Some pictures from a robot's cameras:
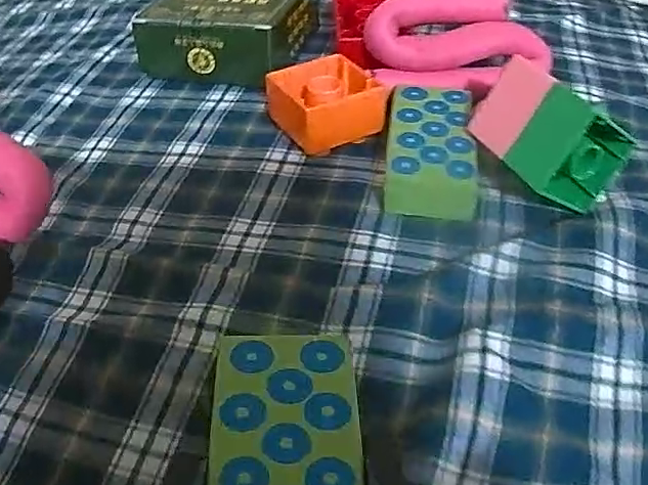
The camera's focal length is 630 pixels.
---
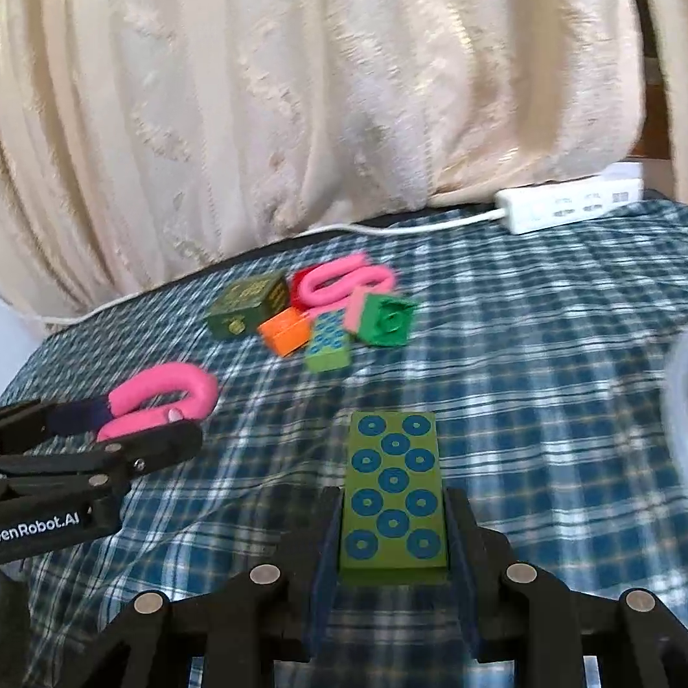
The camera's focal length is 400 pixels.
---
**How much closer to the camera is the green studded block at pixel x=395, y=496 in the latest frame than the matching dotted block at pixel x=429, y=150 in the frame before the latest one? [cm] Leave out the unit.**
7.9

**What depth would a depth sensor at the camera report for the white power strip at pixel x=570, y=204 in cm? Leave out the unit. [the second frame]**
37.1

